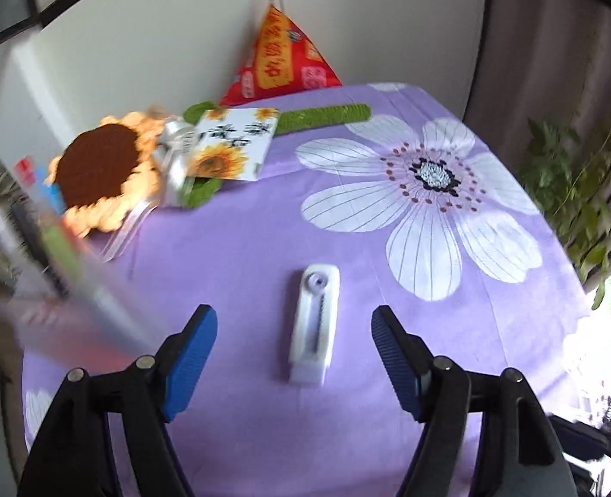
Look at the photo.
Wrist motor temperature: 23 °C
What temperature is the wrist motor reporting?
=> The wrist motor is reporting 23 °C.
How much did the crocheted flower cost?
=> I can't tell its price from the photo.
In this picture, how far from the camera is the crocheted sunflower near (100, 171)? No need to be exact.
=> 19 cm
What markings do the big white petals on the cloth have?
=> They have thin dark lines running along their length.
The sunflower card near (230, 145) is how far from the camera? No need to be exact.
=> 23 cm
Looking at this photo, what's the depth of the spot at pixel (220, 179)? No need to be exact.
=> 22 cm
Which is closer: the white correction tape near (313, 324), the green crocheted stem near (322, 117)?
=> the white correction tape
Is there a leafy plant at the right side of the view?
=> Yes, green leaves are visible at the right edge.
